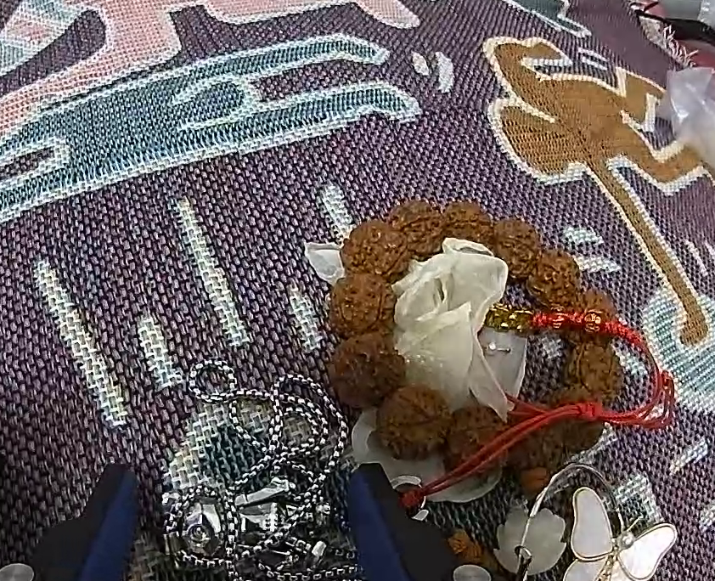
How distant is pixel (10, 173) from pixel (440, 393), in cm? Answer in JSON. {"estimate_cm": 16.0}
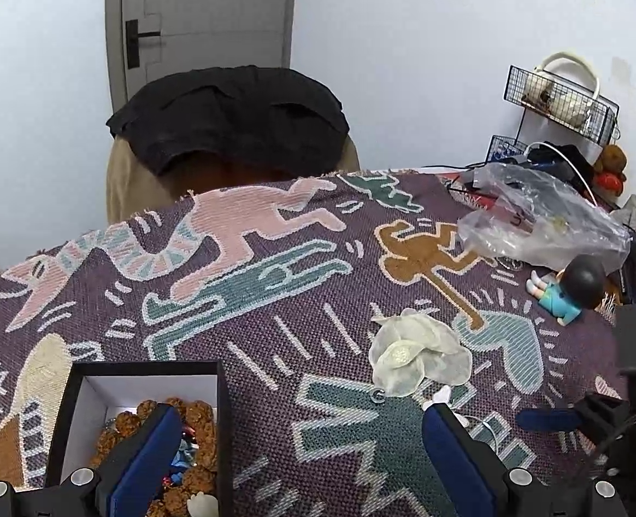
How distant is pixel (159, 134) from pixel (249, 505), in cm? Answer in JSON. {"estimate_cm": 54.2}
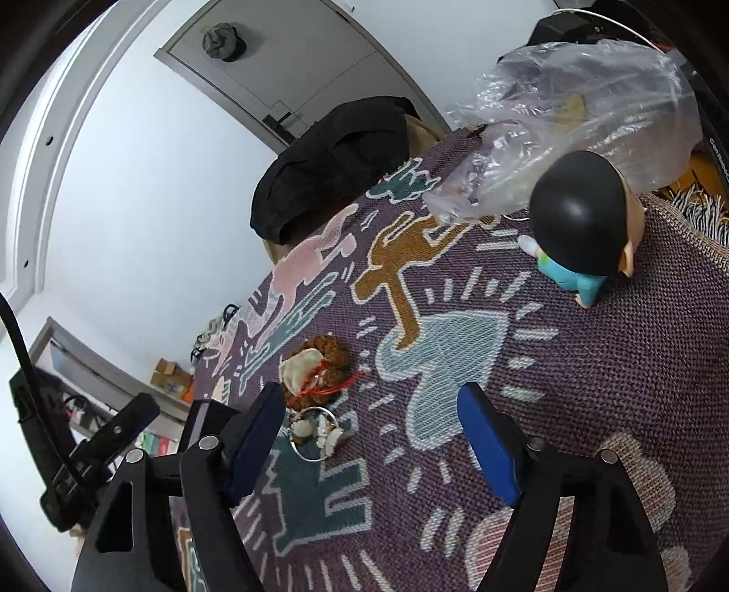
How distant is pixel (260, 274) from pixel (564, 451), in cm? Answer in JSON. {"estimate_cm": 195.0}
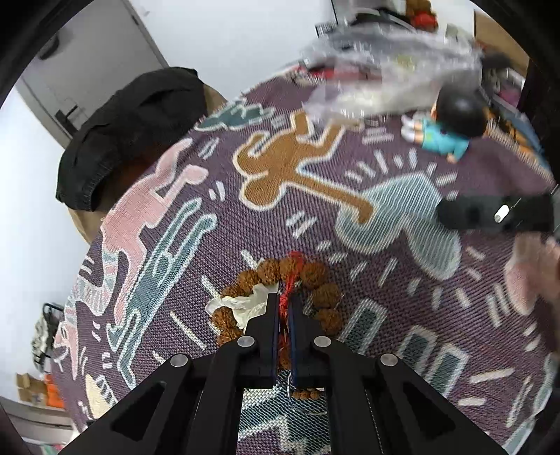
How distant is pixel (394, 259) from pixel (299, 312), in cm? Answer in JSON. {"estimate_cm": 9.5}
